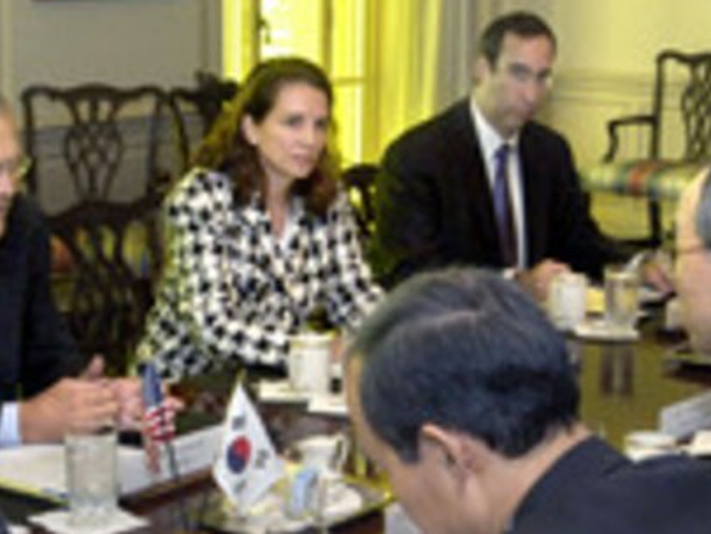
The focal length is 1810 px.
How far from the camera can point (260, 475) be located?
2501 millimetres

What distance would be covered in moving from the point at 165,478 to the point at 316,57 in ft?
19.2

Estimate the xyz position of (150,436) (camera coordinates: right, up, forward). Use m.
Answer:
(-0.31, -0.25, 2.69)

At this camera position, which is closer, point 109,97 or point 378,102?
point 109,97

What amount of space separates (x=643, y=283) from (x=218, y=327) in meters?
1.02

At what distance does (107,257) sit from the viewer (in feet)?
13.6

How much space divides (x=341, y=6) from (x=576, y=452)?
702 cm

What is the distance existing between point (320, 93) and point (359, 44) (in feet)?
16.0

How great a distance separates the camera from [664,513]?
5.14 feet

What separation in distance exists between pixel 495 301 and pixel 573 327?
2.18 m

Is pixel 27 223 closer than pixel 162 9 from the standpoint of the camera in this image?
Yes

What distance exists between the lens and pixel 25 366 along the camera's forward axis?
11.3ft

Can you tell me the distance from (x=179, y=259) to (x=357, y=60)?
501 centimetres

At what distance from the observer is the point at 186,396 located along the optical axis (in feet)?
10.4

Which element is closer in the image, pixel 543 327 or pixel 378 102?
pixel 543 327

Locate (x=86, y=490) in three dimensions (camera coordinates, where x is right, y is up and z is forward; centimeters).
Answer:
(-38, -31, 250)

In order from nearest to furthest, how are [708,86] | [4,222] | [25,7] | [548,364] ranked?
1. [548,364]
2. [4,222]
3. [25,7]
4. [708,86]

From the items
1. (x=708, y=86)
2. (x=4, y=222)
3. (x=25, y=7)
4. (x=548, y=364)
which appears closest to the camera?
(x=548, y=364)

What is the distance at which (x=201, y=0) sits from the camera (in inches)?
291

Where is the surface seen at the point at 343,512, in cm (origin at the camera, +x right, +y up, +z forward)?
(-2, -35, 257)

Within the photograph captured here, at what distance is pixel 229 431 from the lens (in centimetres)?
248

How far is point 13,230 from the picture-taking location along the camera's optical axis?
11.0ft

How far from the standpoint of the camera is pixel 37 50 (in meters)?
6.70
